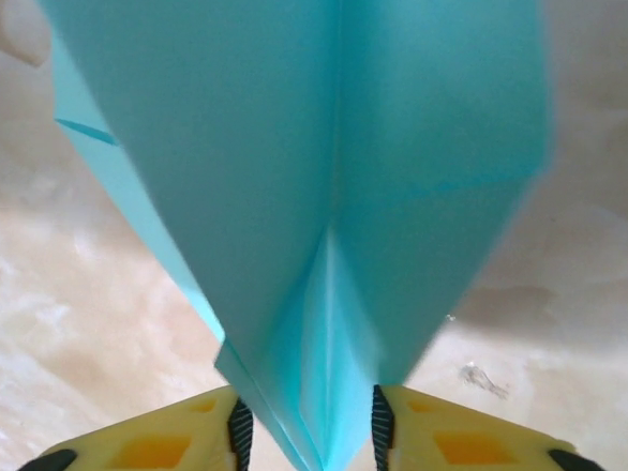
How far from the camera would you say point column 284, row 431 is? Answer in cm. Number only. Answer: 10.7
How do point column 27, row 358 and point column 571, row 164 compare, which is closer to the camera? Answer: point column 571, row 164
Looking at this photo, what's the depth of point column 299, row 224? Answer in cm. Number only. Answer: 10.4
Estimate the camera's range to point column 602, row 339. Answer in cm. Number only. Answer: 10.0
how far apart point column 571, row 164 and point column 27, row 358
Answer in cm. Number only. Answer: 17.9
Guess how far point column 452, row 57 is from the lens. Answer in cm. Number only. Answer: 8.4
